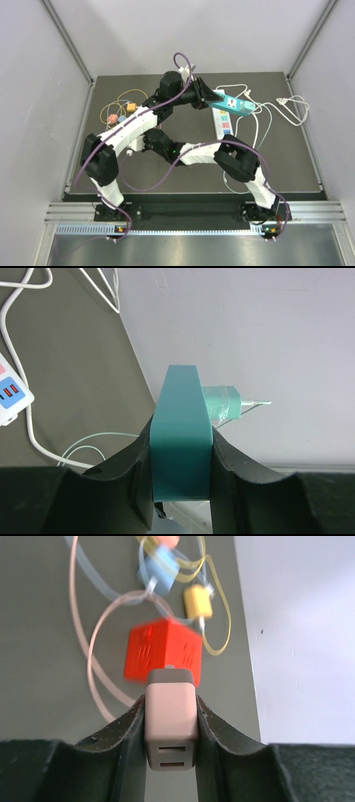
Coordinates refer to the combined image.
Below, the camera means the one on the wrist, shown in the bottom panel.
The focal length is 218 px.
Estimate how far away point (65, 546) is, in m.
0.19
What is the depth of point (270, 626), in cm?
51.9
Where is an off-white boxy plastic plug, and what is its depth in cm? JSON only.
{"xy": [170, 699], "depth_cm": 11.3}
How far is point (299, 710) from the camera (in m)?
0.51
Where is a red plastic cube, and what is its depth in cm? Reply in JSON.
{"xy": [162, 651], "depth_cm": 20.7}
